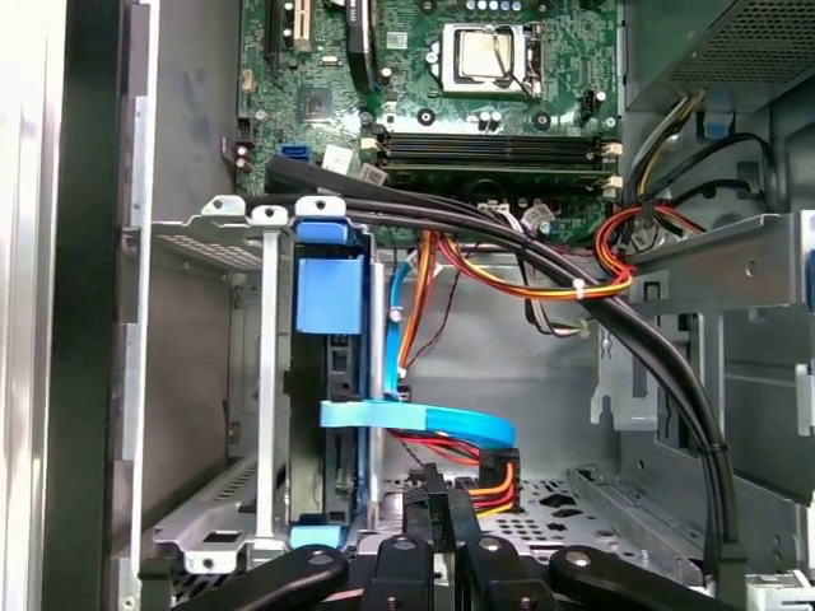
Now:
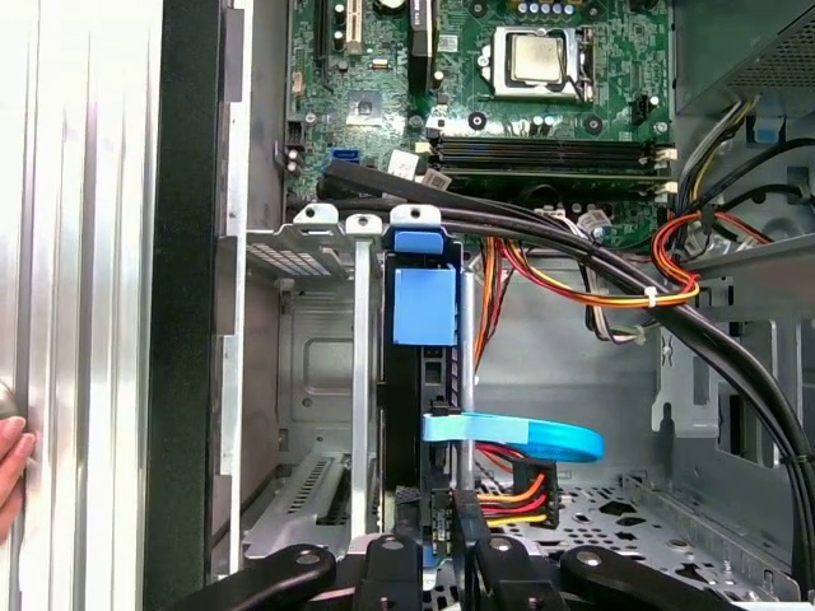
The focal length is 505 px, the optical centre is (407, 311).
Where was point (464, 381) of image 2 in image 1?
[372, 369]
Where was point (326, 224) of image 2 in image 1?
[235, 216]
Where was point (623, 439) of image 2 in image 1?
[573, 433]
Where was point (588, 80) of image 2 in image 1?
[537, 76]
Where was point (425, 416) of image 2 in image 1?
[323, 403]
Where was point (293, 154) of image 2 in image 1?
[242, 150]
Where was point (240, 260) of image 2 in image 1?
[143, 250]
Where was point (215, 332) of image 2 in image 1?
[117, 321]
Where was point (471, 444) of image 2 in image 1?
[381, 432]
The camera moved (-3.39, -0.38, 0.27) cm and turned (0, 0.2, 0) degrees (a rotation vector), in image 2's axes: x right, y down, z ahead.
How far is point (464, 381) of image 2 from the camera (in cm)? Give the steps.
Match in image 1: (372, 369)
Lens distortion: small
Corrected for the turn = (372, 369) rotated by (0, -0.2, 0) degrees = (370, 369)
Shift in x = 370 - 464 = -94 px
Pixels from centre = 370 - 407 = -37 px
Depth = (focal length · move right - pixels from centre · move ahead) / shift = (505 · (-3.39) - (-37) · 0.27) / (-94) = (-1711.95 - (-9.99)) / (-94) = -1701.96 / (-94) = 18.1 cm
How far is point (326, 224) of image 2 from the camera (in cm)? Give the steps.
Match in image 1: (235, 216)
Lens distortion: small
Corrected for the turn = (235, 216) rotated by (0, -0.2, 0) degrees = (233, 216)
Shift in x = 233 - 326 = -93 px
Pixels from centre = 233 - 407 = -174 px
Depth = (focal length · move right - pixels from centre · move ahead) / shift = (505 · (-3.39) - (-174) · 0.27) / (-93) = (-1711.95 - (-46.98)) / (-93) = -1664.97 / (-93) = 17.9 cm
